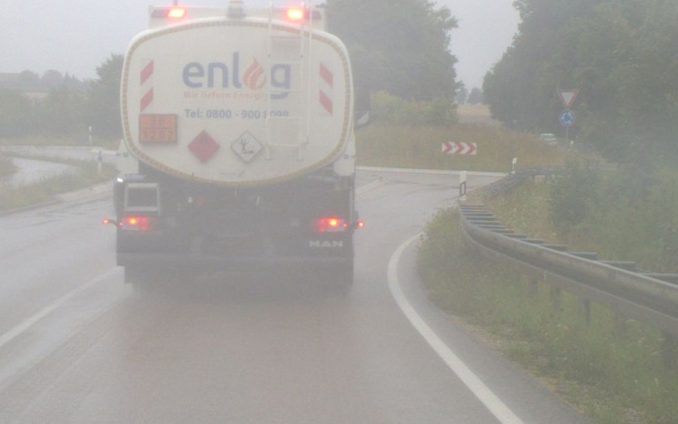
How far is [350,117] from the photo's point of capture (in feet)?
78.8

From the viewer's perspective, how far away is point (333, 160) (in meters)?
23.9

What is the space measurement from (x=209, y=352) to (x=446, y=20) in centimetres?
410

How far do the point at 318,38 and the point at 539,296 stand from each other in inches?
135

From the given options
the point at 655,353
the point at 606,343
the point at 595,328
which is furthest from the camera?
the point at 595,328

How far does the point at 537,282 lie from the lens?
24.7m

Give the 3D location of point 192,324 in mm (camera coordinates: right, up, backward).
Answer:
(-1481, -1126, -23955)

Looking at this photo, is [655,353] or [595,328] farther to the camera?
[595,328]

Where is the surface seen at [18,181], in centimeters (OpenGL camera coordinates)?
(-324, 31, -2394)

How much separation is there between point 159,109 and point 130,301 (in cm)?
195

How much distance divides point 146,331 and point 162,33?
3009 mm

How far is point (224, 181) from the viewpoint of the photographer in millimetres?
24027

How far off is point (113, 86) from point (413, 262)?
350 centimetres

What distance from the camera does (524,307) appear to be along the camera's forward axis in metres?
22.9

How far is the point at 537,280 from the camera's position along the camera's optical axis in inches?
947

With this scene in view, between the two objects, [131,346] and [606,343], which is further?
[131,346]

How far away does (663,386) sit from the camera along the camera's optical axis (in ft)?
48.3

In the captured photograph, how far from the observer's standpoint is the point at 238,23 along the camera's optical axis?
2396 cm

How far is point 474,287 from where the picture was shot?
24.0 m

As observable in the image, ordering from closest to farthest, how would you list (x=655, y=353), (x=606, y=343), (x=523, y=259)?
(x=655, y=353)
(x=606, y=343)
(x=523, y=259)

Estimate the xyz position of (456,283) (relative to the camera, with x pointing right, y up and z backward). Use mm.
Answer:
(1307, -778, -26355)

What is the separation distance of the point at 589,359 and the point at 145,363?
810 cm
